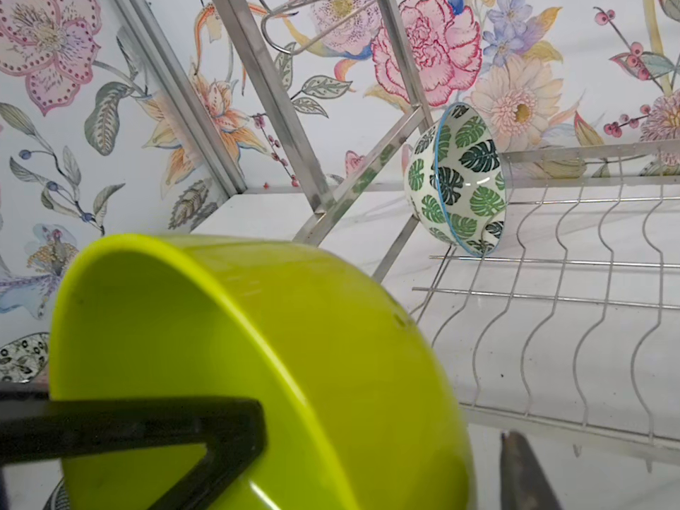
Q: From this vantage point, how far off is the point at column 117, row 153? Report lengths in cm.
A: approximately 79.0 centimetres
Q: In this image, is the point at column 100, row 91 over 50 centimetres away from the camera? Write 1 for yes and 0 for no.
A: 1
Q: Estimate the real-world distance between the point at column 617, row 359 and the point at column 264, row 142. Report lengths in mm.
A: approximately 645 millimetres
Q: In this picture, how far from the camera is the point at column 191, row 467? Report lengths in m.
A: approximately 0.161 metres
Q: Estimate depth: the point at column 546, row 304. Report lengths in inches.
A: approximately 15.2 inches
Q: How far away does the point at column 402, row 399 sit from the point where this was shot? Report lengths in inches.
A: approximately 3.2 inches
